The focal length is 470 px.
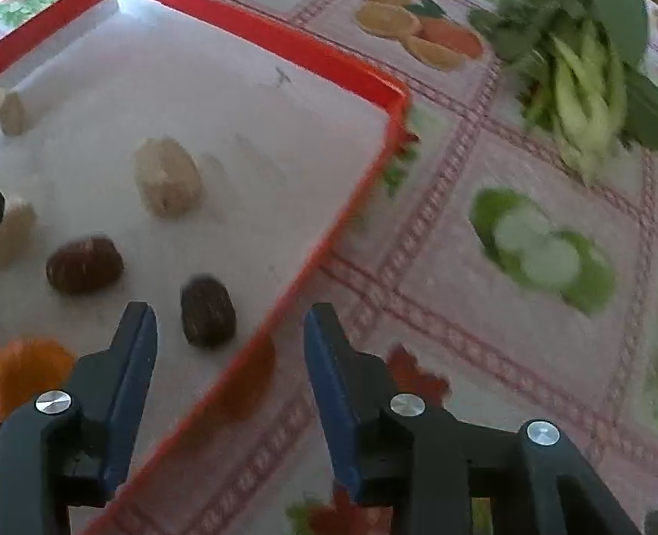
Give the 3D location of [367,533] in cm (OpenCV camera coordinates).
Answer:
(1.8, 9.2, 14.4)

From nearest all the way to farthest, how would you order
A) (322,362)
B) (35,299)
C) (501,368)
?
(322,362) < (35,299) < (501,368)

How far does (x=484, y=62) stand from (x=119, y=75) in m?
0.22

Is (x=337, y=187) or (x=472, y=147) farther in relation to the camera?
(x=472, y=147)

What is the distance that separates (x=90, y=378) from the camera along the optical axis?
8.3 cm

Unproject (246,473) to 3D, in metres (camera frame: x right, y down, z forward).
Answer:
(-0.024, 0.071, 0.147)

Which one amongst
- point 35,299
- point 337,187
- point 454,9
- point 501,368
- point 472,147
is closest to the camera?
point 35,299

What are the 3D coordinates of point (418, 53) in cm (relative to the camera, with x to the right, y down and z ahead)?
(5.8, -12.4, 25.7)

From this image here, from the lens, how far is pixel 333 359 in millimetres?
100

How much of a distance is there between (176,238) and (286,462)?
0.315 ft

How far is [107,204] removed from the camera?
0.18 m

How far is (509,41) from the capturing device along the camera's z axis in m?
0.26

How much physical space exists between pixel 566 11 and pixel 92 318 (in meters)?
0.30

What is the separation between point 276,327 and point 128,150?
4.15 inches

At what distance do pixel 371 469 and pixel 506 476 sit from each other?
0.03 m

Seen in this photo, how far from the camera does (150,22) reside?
0.763 ft

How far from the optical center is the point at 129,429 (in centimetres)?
8.1

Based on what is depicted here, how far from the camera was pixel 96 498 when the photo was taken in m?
0.07

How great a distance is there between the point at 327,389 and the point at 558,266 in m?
0.15

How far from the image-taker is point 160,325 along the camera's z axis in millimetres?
162

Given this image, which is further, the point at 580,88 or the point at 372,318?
the point at 580,88

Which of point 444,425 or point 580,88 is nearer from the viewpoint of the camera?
point 444,425

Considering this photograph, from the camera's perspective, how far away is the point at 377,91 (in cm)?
20.4
